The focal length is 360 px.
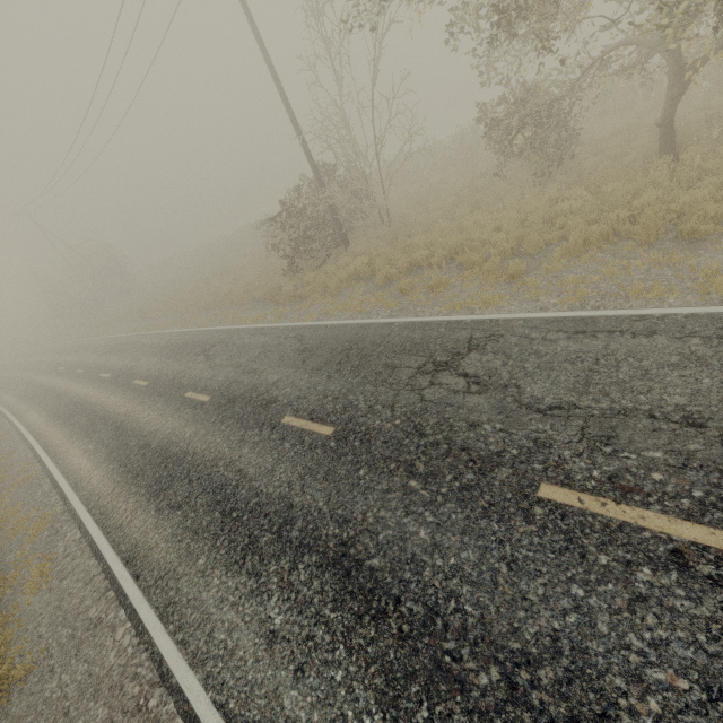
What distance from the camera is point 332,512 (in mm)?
5102

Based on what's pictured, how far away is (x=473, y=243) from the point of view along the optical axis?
10.7 meters

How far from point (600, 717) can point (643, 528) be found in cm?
157

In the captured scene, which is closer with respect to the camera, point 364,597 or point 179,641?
point 364,597

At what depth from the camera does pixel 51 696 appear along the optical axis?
16.6 ft

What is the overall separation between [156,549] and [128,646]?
136 cm

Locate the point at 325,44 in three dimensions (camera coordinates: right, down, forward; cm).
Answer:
(-129, -1148, 1309)

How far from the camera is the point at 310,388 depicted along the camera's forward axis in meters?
8.03

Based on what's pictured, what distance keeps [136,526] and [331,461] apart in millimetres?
4268

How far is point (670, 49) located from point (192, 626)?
487 inches

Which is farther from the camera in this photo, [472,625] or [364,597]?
[364,597]

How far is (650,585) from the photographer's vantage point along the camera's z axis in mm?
3059

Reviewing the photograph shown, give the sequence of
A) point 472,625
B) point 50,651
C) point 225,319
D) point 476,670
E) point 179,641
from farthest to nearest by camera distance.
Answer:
point 225,319
point 50,651
point 179,641
point 472,625
point 476,670

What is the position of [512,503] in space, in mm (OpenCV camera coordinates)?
(1709, 1607, 4098)

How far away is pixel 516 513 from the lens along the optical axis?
157 inches

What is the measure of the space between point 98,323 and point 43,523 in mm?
30286

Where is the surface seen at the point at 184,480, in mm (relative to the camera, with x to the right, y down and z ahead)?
(-3601, 2428, 7363)

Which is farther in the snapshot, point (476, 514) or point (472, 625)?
point (476, 514)

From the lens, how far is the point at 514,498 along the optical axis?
13.5 feet

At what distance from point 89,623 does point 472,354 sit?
305 inches

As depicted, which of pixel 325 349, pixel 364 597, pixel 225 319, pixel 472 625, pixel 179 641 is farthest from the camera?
pixel 225 319

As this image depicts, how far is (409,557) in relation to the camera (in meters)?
4.13
